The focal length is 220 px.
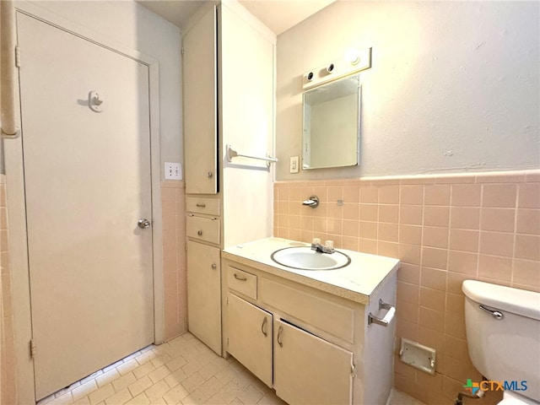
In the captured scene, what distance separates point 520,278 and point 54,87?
2.34m

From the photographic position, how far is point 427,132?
1.08 metres

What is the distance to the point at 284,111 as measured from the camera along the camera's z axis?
5.35 feet

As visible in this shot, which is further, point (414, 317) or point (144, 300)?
point (144, 300)

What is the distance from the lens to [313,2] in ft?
4.47

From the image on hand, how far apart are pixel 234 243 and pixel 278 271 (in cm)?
49

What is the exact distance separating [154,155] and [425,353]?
6.50 feet

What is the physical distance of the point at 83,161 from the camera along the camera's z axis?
1225 mm

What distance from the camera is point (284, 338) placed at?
1.04m

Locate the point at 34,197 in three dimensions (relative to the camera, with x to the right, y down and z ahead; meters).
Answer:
(-1.19, -0.02, 1.09)

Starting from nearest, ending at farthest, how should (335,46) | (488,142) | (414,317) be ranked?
(488,142)
(414,317)
(335,46)

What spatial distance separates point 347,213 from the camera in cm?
133

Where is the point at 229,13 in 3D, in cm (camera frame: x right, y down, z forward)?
(-25, -116, 133)

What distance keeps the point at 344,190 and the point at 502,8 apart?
3.27 feet

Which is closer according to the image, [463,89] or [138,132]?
[463,89]

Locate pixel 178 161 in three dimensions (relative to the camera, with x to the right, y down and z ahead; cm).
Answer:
(-69, -31, 163)

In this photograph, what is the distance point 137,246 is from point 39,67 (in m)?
1.07

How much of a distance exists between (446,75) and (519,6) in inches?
11.8

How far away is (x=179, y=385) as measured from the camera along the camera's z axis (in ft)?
4.11

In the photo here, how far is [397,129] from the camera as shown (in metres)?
1.17

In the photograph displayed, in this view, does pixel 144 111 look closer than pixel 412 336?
No

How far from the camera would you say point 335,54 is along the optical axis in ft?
4.51

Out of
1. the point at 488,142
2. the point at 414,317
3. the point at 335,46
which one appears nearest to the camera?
the point at 488,142
